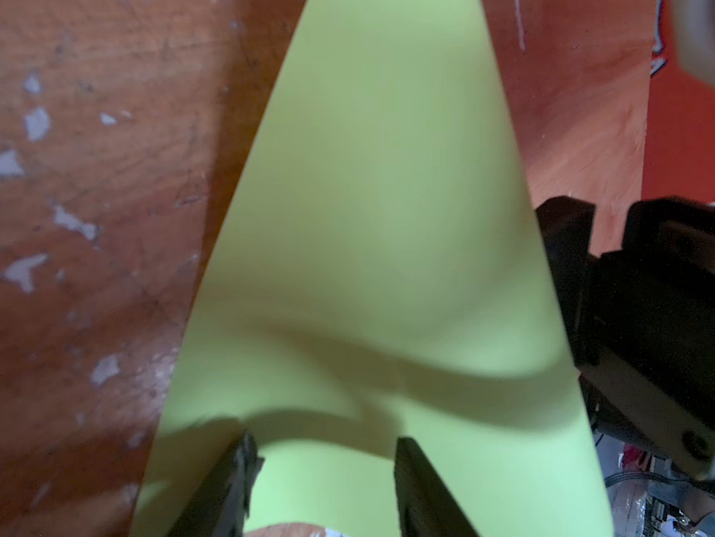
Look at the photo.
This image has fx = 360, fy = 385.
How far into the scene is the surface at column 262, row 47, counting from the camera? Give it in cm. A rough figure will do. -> 8 centimetres
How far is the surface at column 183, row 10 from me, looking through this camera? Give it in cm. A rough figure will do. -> 7 centimetres
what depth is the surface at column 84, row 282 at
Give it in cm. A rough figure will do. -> 6 centimetres
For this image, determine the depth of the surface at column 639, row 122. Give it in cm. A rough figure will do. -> 41 centimetres
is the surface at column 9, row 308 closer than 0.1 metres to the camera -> Yes
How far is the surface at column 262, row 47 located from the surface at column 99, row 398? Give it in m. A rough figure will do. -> 0.08 metres
